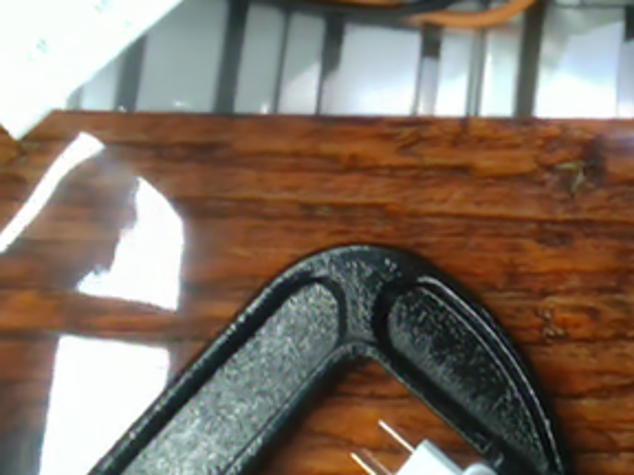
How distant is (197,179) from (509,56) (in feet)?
0.432

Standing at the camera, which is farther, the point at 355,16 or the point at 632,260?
the point at 355,16

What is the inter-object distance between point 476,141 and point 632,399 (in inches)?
4.48

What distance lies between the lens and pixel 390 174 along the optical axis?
385mm

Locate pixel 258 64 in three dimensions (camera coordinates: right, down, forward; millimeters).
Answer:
(-23, -69, 407)

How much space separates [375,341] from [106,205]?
123mm

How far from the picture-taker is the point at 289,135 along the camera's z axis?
397 millimetres

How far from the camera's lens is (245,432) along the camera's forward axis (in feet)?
1.196

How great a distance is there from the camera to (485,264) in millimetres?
370

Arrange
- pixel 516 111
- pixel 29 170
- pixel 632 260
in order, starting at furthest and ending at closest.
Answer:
pixel 29 170
pixel 516 111
pixel 632 260

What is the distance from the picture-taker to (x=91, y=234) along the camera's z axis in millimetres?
406

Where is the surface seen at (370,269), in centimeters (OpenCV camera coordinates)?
(2.0, 1.2, 36.5)

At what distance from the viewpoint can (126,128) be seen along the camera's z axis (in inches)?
16.22

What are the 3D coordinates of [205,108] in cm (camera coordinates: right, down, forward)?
(-4.3, -5.1, 40.8)

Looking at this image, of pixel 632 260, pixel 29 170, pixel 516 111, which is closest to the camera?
pixel 632 260

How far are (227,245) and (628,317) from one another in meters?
0.155

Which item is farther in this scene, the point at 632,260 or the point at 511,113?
the point at 511,113

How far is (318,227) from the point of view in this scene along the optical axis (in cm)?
38.7

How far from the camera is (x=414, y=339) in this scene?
357 millimetres

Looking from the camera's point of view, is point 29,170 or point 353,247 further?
point 29,170

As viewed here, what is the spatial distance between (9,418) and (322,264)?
5.23 inches

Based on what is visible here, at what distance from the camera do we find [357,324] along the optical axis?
362 millimetres

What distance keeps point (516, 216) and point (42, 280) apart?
0.184m
